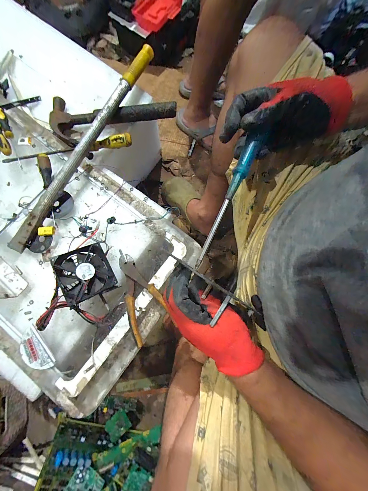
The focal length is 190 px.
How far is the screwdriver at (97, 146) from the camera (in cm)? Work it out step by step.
Edge pixels: (4, 163), (130, 135)
True size parallel to the image plane ≈ 30.0 cm
Apparent size = √((130 − 4)² + (163 − 135)²) = 129 px
Distance = focal length × true size ÷ apparent size = 190 × 30.0 ÷ 129 = 44.2 cm
